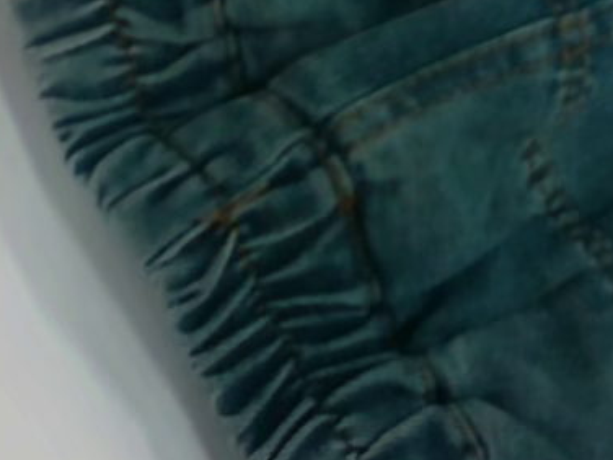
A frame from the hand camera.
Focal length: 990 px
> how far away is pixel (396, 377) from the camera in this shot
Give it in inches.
8.3 in
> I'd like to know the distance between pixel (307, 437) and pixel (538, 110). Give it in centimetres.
9.6 cm
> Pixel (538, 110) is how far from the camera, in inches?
9.3 in
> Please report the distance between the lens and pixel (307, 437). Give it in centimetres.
20.2 cm
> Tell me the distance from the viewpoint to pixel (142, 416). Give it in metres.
0.206 m
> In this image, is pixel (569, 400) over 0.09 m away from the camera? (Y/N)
Y
